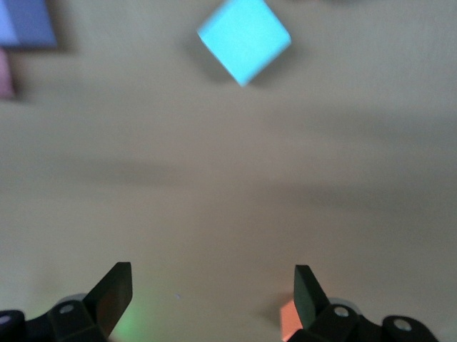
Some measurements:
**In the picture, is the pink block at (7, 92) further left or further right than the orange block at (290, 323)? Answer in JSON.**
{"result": "left"}

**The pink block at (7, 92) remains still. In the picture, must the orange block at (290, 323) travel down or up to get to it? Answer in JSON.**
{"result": "up"}

